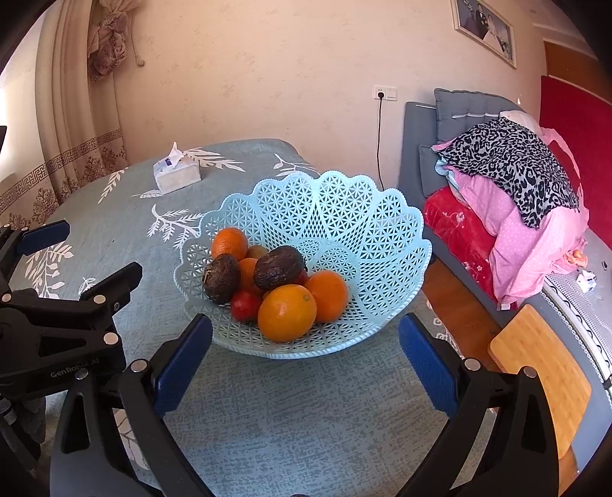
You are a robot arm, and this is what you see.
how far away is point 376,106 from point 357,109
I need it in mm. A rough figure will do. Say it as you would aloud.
one hundred thirty-three millimetres
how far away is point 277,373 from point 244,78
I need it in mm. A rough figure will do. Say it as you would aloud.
one thousand two hundred eighty-two millimetres
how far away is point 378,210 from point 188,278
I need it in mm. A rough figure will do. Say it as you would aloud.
one hundred ninety-two millimetres
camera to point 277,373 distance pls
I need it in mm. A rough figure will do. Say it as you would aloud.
one hundred forty-nine millimetres
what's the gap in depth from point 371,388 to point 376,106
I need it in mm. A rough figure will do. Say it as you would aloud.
one thousand sixty millimetres
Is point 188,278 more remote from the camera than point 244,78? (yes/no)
no
